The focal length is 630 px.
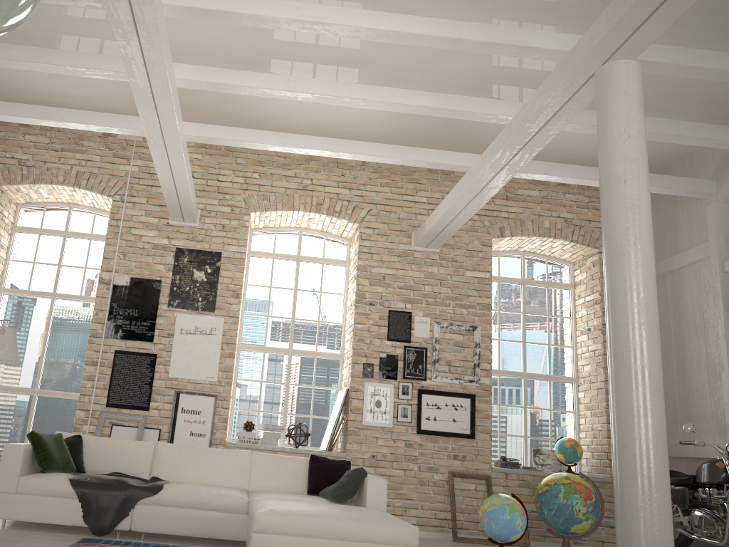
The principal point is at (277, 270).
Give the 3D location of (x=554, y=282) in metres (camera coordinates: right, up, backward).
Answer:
(3.91, -0.17, -8.95)

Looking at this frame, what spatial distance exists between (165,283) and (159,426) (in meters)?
1.75

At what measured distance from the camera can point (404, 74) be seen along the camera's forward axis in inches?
266

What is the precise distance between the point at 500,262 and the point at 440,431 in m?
2.74

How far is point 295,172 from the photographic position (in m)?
8.42

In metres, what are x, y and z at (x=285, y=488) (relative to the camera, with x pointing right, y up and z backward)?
(0.08, -2.08, -6.05)

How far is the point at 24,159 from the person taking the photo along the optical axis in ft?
27.0

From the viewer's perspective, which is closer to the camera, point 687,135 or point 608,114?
point 608,114

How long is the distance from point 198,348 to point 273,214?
79.7 inches

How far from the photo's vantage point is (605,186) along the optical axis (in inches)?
135

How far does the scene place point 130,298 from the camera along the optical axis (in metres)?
7.83

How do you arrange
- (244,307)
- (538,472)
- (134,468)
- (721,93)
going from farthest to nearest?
(244,307) > (538,472) > (721,93) > (134,468)

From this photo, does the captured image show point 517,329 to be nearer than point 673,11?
No

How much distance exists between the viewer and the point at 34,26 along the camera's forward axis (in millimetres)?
6544

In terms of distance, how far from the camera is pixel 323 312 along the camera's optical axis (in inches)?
341

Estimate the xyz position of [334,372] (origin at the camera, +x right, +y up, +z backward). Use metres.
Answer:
(0.77, -1.37, -8.46)

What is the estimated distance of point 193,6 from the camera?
196 inches

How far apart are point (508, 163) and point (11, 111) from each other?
5.27 meters

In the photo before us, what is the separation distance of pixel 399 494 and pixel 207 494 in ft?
9.82

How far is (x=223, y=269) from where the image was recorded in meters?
8.02

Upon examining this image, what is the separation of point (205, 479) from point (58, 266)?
3.99 m

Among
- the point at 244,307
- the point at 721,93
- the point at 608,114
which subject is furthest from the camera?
the point at 244,307

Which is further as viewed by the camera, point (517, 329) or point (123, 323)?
point (517, 329)
